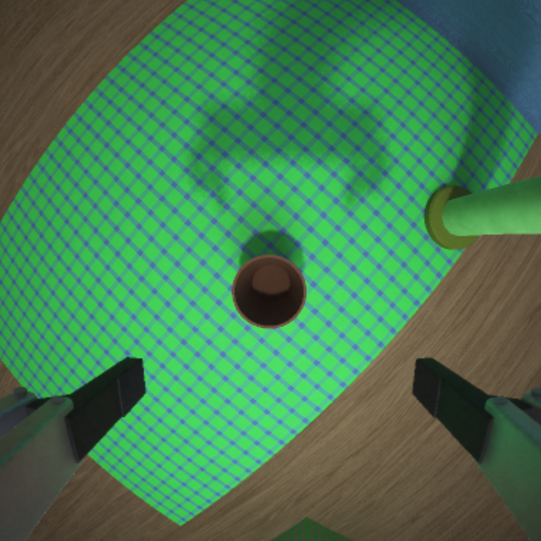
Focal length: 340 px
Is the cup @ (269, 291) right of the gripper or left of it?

Left.

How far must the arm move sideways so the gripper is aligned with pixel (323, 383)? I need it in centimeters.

Right: 6.1 cm.

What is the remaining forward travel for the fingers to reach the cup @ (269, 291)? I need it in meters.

Approximately 0.312 m.

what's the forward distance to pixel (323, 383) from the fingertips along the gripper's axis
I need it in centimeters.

Approximately 31.5 cm.

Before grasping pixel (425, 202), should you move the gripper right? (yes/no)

Yes.

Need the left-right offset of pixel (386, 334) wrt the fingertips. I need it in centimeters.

Right: 14.8 cm.

